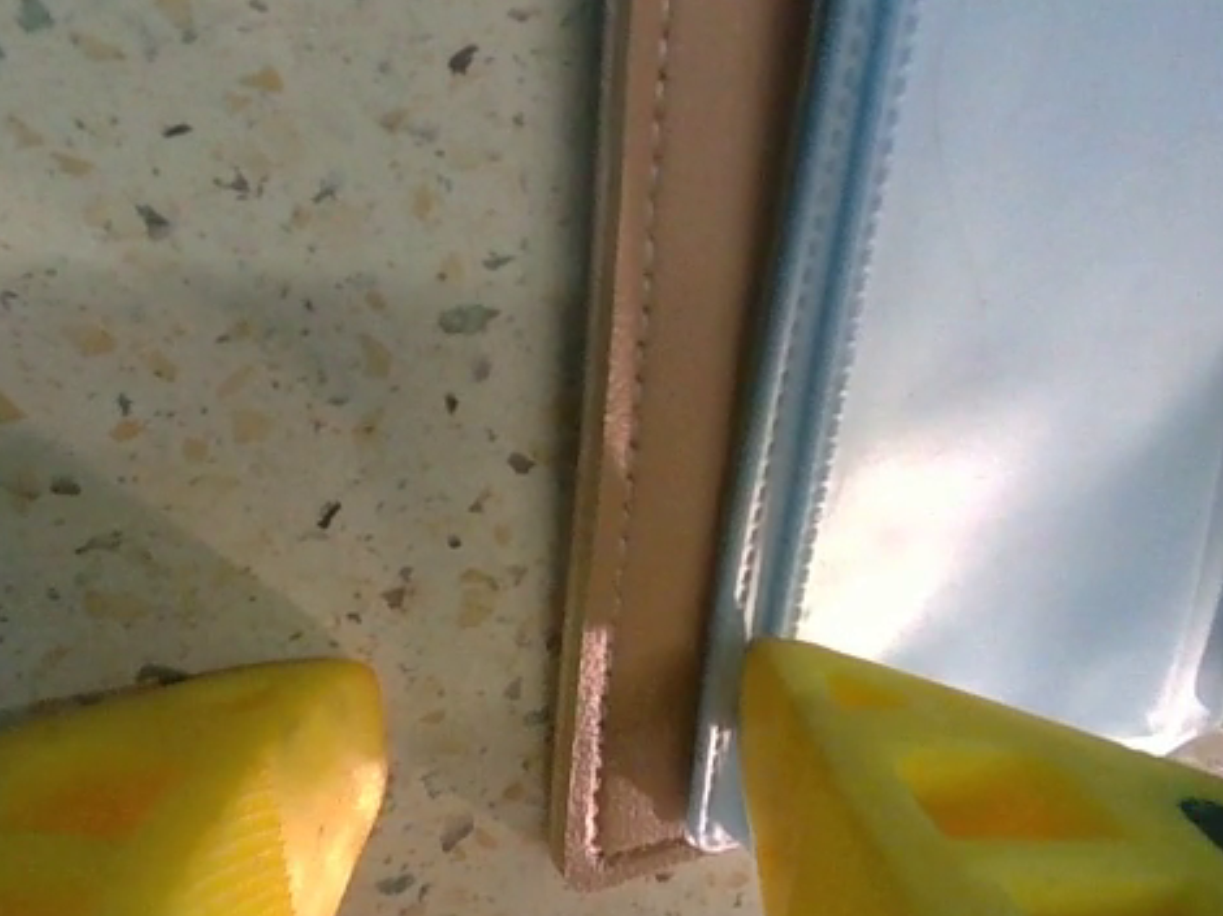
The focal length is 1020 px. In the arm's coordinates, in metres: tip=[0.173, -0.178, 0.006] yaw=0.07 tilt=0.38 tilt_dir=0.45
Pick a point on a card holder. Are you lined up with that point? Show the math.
Card holder: at (672, 217)
Where the gripper would land: (542, 691)
Error right in the image: about 0.009 m
Error up in the image: about 0.044 m
Image right, in the arm's axes = (cos(yaw), sin(yaw)) = (cos(0.07), sin(0.07)) = (0.998, 0.070)
Image up, in the arm's axes = (-sin(yaw), cos(yaw)) = (-0.070, 0.998)
Move = error right * image right + error up * image up = 0.009 * (0.998, 0.070) + 0.044 * (-0.070, 0.998) = (0.006, 0.045) m
New position = tip + move = (0.173, -0.178) + (0.006, 0.045) = (0.179, -0.133) m
Length of the move = sqrt(0.006^2 + 0.045^2) = 0.045 m
Lined up (within 0.02 m)? 0.045 >= 0.02, so no
